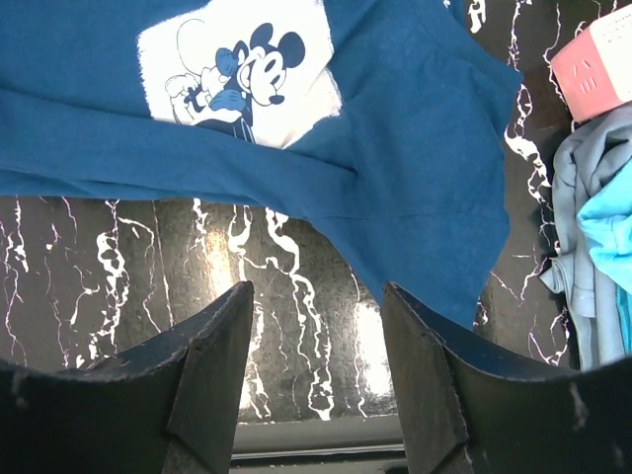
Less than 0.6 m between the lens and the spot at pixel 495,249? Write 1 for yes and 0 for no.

1

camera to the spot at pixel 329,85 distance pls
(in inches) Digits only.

13.1

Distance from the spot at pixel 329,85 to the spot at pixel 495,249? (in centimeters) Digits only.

19.7

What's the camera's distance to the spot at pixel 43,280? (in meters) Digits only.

0.378

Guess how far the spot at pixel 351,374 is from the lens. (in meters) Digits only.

0.363

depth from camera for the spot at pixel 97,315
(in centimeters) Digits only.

37.7

